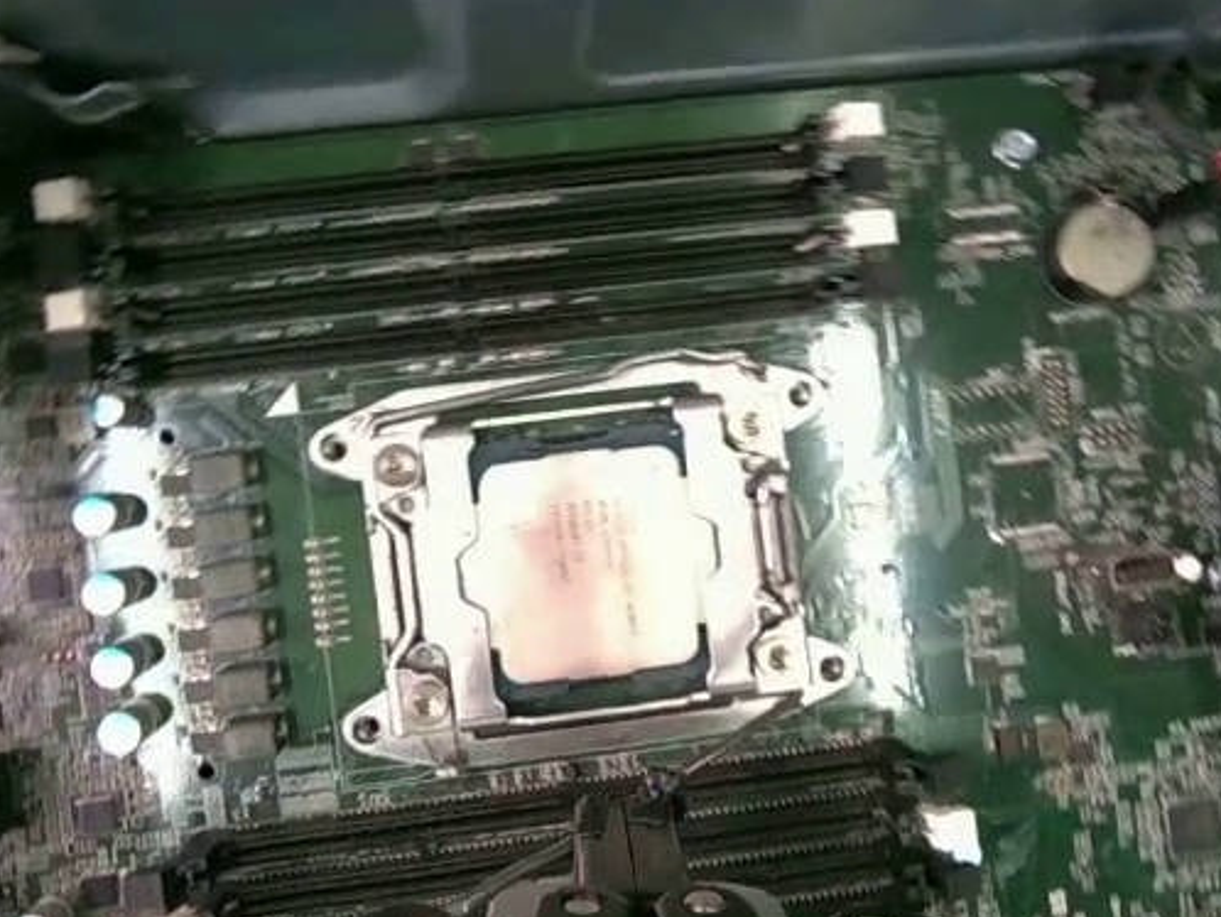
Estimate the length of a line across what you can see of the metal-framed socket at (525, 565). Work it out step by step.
Real size ≈ 8.4 cm
Opposite edges: (376, 583), (794, 534)
Size in the image = √((794 − 376)² + (583 − 534)²) = 421 px
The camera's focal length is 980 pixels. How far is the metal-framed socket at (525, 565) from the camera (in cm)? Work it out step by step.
Distance from the camera = focal length × real size ÷ size in the image = 980 × 8.4 ÷ 421 = 19.6 cm
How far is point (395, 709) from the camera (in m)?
0.190
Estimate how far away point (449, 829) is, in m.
0.193
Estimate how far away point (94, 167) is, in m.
0.192
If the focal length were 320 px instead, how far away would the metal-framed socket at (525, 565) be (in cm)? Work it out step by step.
Distance from the camera = focal length × real size ÷ size in the image = 320 × 8.4 ÷ 421 = 6.4 cm
